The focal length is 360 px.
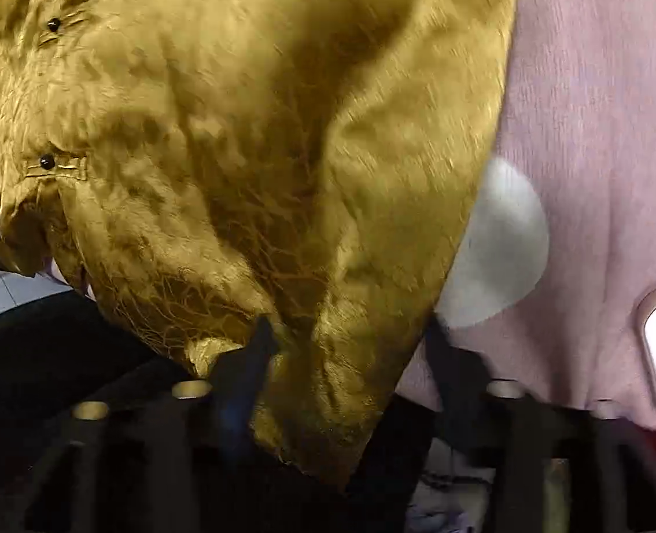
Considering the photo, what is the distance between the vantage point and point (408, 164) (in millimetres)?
101

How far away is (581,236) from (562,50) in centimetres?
8.3

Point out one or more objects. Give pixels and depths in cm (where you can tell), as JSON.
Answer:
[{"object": "pink cloth", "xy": [637, 85]}, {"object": "shirt", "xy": [232, 85], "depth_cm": 11.3}]

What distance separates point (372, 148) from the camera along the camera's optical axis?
0.10 metres

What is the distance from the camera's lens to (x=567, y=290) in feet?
0.46

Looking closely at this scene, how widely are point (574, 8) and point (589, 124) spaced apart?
52mm

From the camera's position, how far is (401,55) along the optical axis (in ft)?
0.31

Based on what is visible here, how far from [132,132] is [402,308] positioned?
134 millimetres

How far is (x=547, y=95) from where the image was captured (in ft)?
0.37

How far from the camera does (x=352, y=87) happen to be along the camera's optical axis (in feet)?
0.34

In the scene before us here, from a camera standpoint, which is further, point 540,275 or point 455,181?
point 540,275

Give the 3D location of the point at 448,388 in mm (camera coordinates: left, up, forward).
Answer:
(-28, -30, 79)

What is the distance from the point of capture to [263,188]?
0.402 ft

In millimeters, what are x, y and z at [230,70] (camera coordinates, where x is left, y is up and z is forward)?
(36, 69, 110)

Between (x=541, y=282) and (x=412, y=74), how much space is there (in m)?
0.11

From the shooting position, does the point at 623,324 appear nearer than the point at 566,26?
No

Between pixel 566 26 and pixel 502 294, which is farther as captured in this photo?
pixel 502 294

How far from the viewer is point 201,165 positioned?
0.13m
